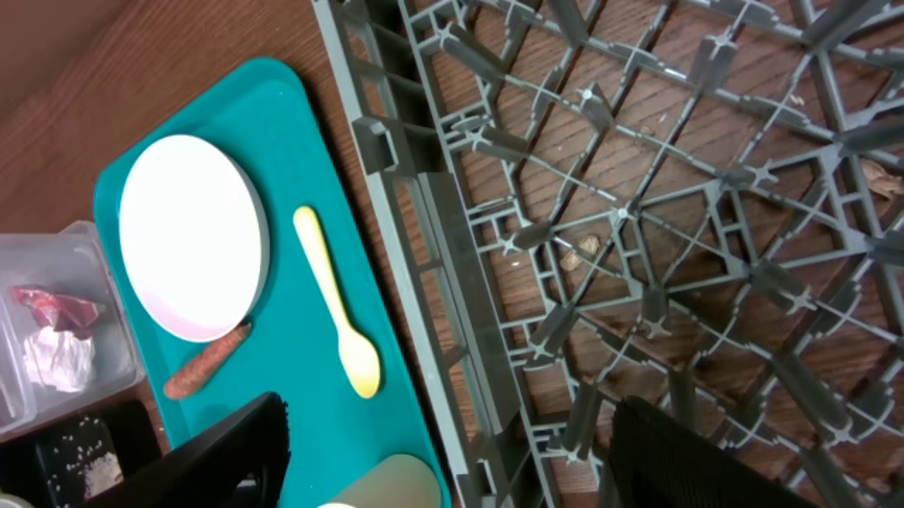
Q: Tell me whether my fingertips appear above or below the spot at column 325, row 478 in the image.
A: above
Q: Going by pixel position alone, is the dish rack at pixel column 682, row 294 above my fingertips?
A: yes
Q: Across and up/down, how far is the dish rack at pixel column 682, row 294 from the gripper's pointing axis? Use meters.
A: right 0.134, then down 0.059
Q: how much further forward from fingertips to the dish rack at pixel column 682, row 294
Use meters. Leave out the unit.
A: 0.157
